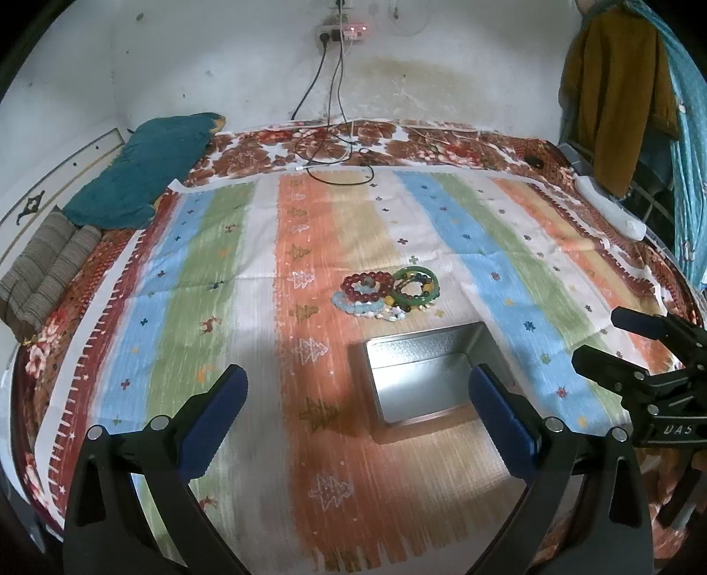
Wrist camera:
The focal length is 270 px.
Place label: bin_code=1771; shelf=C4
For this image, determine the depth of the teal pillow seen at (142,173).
Approx. 53.5 cm.
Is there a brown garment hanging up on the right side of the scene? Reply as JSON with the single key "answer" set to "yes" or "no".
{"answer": "yes"}
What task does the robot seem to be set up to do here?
It seems to be set up to pick up the beaded bracelets and put them in the metal tray.
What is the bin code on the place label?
1771
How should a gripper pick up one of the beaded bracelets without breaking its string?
Grip gently and lift without pulling
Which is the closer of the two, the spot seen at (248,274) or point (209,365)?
Point (209,365).
